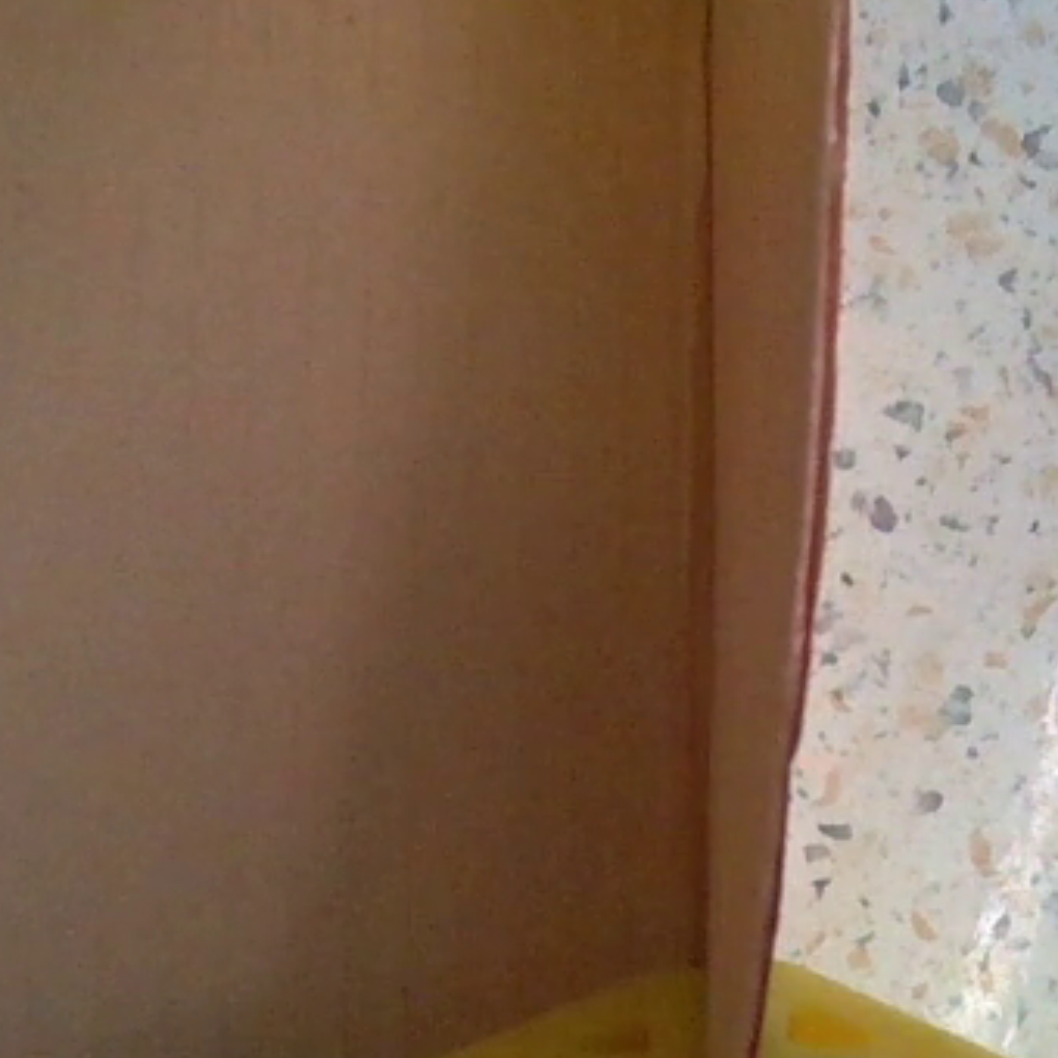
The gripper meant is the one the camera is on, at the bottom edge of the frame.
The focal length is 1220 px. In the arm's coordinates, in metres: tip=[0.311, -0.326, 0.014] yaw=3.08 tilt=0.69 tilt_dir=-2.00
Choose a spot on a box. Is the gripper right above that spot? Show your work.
Box: pixel (757, 471)
Going straight down, the gripper lands at: (700, 1026)
Offset right in the picture ≈ 0.000 m
Offset up in the picture ≈ 0.043 m
Picture right, in the arm's axes = (cos(yaw), sin(yaw)) = (cos(3.08), sin(3.08)) = (-0.998, 0.062)
Picture up, in the arm's axes = (-sin(yaw), cos(yaw)) = (-0.062, -0.998)
Move = offset right · picture right + offset up · picture up = 0.000 · (-0.998, 0.062) + 0.043 · (-0.062, -0.998) = (-0.003, -0.043) m
Target = tip + move = (0.311, -0.326) + (-0.003, -0.043) = (0.308, -0.369) m
Distance to move = √((-0.003)² + (-0.043)²) = 0.043 m
Lined up (within 0.02 m)? 0.043 ≥ 0.02, so no
